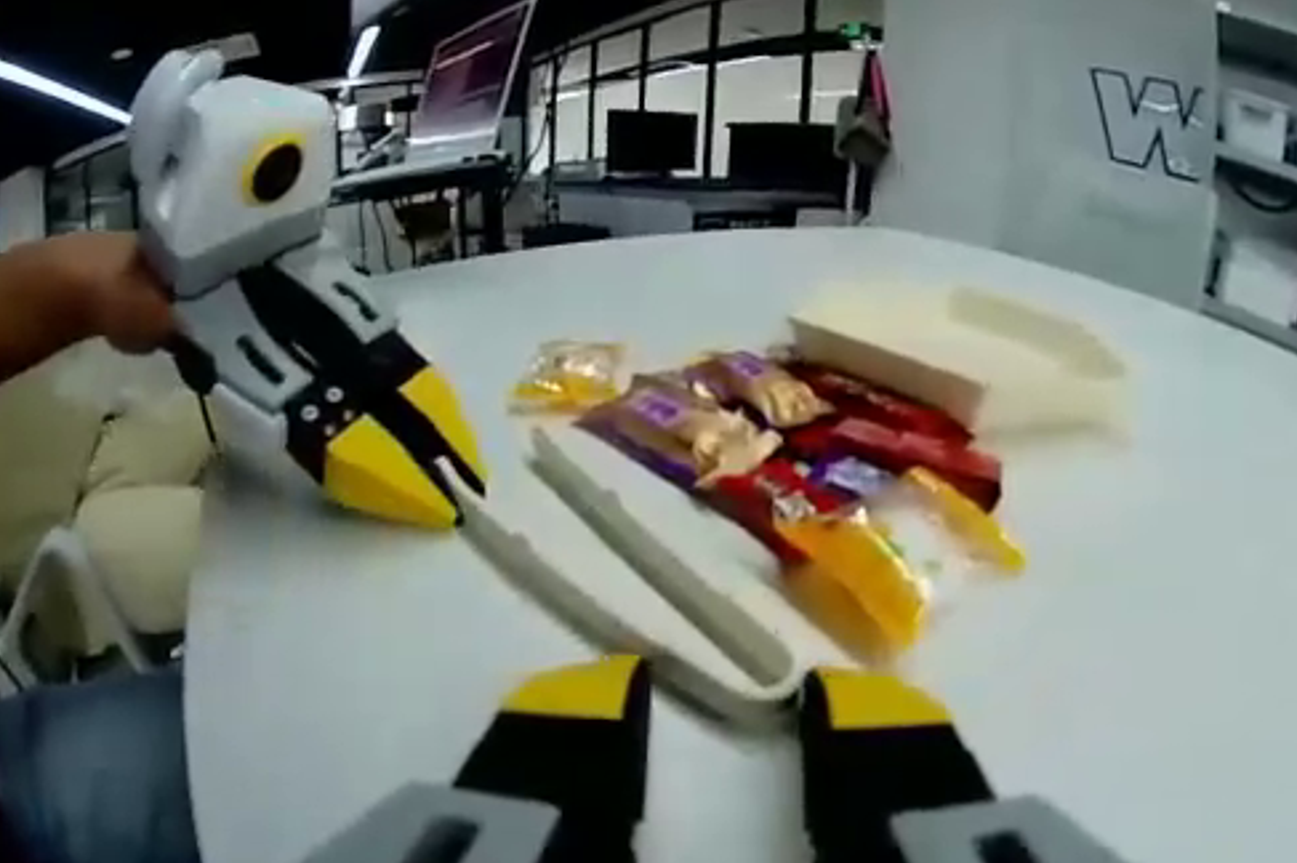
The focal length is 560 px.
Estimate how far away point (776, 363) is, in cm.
29.8
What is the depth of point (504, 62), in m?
0.633
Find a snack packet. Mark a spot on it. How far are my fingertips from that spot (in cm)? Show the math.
Where the fingertips would meet: at (765, 642), depth: about 12.8 cm
Snack packet: at (573, 376), depth: about 25.9 cm
Forward = object depth - fingertip depth = 25.9 - 12.8 = 13.1 cm
Right of the fingertips: about -8.0 cm
Down from the fingertips: about -7.3 cm
Straight-line distance = sqrt(forward^2 + right^2 + down^2) = sqrt(13.1^2 + (-8.0)^2 + (-7.3)^2) = 17.0 cm
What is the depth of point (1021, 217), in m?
2.232
